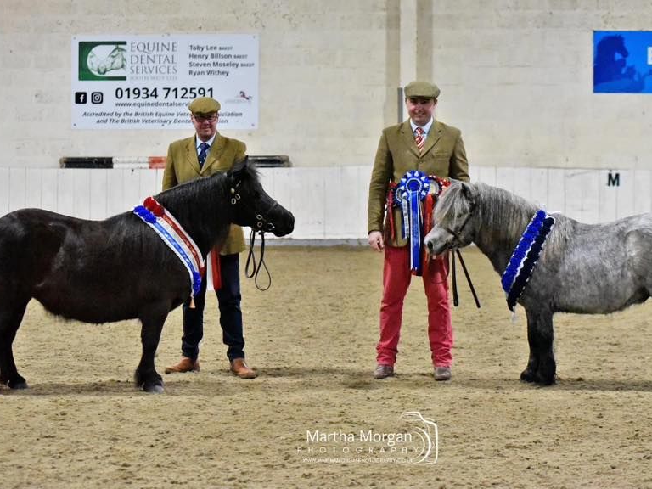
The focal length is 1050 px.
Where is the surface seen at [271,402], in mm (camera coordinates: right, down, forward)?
(-285, 825, 5462)

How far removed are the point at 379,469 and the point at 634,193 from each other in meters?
12.2

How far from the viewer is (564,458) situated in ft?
14.3

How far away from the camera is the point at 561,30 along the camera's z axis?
648 inches

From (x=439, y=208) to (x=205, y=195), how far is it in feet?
4.37

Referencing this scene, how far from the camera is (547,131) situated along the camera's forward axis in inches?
650

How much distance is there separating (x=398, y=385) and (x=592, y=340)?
8.09ft

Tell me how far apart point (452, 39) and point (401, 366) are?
10.7 m

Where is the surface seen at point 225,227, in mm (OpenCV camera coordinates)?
(-578, -100, 6030)

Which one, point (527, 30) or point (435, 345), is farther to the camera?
point (527, 30)

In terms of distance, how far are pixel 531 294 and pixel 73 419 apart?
2.58 m

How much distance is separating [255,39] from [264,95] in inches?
35.3

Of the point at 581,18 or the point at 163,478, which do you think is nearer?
the point at 163,478

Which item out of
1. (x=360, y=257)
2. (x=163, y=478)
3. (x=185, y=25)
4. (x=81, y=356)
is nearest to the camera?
(x=163, y=478)

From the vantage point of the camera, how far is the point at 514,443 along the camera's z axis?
4.63 meters

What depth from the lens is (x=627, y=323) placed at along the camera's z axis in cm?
883

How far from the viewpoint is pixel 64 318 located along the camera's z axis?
5739 mm

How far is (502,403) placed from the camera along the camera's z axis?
542cm

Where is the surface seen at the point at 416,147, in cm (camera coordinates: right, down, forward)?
(54, -58, 622)

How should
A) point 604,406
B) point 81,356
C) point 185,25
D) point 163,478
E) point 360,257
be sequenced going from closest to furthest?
point 163,478, point 604,406, point 81,356, point 360,257, point 185,25

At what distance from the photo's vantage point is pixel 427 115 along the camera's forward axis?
6.24 m

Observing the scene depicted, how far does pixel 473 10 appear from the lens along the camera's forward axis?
54.4ft

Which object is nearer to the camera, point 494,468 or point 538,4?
point 494,468
